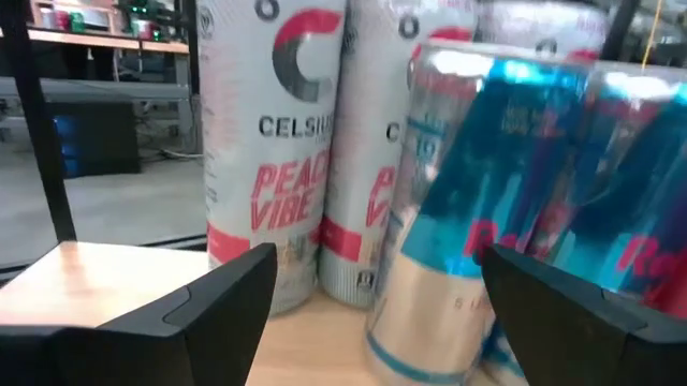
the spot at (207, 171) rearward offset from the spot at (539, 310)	0.068 metres
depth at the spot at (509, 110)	0.096 metres
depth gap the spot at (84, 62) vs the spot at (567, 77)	2.054 metres
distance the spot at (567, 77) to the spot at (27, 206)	2.276 metres
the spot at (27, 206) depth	1.685 metres
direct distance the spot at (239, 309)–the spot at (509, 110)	0.087 metres
